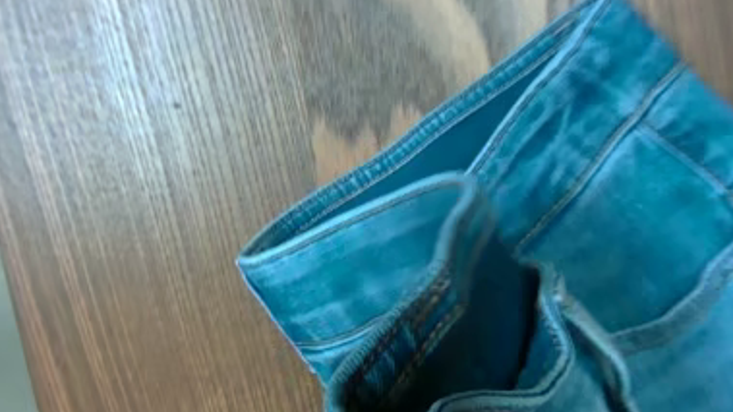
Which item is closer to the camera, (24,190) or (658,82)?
(658,82)

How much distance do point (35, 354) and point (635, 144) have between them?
0.265m

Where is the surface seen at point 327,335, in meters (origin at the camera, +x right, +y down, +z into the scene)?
(-0.015, 0.052, 0.251)

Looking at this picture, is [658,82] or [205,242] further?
[205,242]

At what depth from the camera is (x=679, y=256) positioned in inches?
8.92

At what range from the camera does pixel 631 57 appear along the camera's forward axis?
22.9cm

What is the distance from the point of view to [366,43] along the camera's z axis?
24.9cm

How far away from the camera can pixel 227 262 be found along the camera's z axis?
10.39 inches

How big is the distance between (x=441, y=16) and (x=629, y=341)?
0.142 meters

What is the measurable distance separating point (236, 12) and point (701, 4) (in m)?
0.178

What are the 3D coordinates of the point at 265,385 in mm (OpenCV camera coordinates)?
(-43, 77, 266)

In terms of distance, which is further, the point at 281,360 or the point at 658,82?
the point at 281,360

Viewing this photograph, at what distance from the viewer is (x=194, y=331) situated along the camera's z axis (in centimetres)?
26.9

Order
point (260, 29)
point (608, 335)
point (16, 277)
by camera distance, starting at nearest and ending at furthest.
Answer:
point (608, 335) < point (260, 29) < point (16, 277)

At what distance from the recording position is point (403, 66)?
24.8 centimetres

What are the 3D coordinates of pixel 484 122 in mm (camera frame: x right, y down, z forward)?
(45, -31, 236)

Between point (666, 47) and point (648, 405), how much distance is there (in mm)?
133

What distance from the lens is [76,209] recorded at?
27.1 cm

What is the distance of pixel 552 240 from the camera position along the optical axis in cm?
23.0

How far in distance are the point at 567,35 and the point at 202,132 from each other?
0.487ft

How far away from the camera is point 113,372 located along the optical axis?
275mm

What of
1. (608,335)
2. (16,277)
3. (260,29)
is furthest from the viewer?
(16,277)

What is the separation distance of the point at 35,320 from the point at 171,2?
0.148 meters
